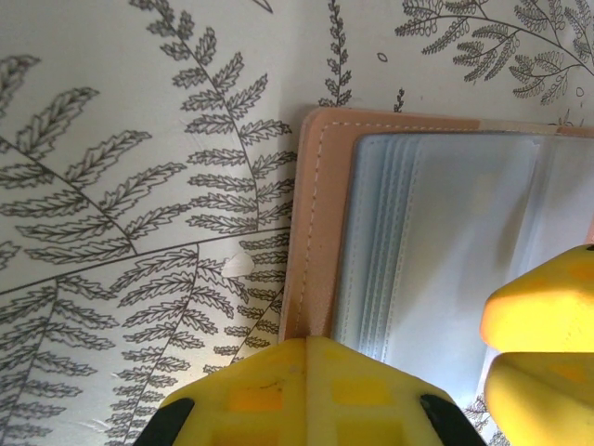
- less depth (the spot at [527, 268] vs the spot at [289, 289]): spot at [289, 289]
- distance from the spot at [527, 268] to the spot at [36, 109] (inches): 6
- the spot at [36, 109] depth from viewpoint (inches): 2
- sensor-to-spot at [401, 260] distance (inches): 4
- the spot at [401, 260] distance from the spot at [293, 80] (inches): 2
